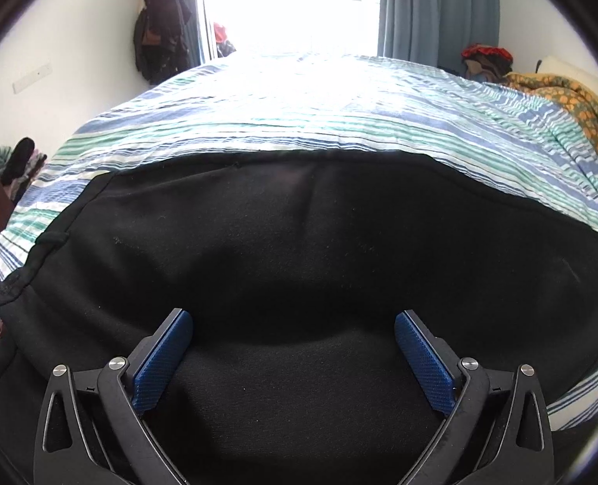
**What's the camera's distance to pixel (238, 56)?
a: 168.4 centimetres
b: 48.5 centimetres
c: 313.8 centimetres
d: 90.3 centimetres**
d

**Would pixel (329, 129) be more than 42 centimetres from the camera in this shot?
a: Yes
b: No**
b

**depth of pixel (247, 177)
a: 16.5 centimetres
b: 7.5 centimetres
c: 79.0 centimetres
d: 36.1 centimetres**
a

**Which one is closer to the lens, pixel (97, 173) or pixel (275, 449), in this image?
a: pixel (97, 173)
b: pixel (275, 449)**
b

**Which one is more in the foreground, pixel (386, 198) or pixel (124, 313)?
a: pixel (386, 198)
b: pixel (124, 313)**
b

